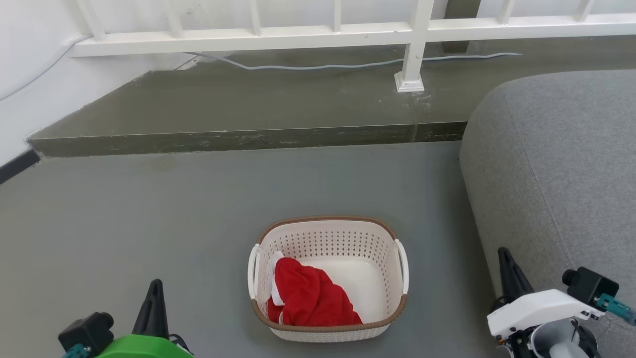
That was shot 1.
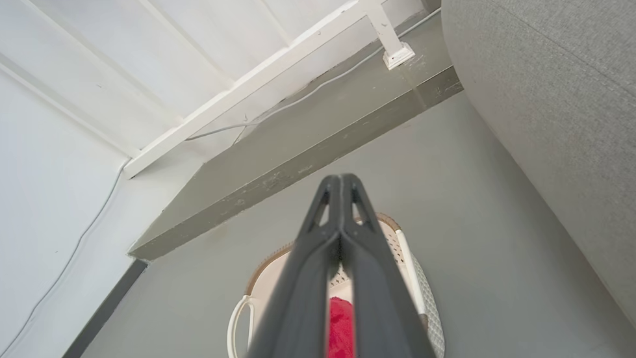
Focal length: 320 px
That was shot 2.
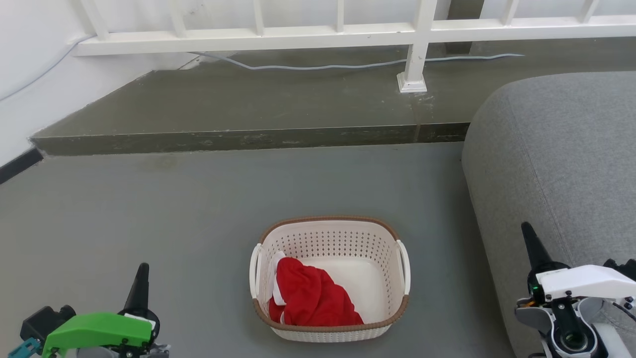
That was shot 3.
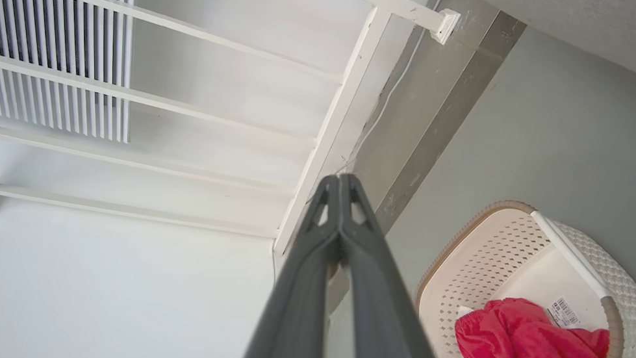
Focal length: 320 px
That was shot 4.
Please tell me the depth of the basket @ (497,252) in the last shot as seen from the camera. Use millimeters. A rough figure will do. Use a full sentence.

Seen from the camera, the basket @ (497,252) in the last shot lies at a depth of 481 mm.

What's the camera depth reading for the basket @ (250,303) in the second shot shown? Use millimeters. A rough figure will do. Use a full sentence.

The basket @ (250,303) in the second shot shown has a depth from the camera of 522 mm.

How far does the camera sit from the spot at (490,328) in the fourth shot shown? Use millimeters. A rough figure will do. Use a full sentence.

In camera coordinates, the spot at (490,328) in the fourth shot shown has a depth of 438 mm.

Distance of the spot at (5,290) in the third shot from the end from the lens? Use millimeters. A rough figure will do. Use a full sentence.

From the lens, the spot at (5,290) in the third shot from the end is about 882 mm away.

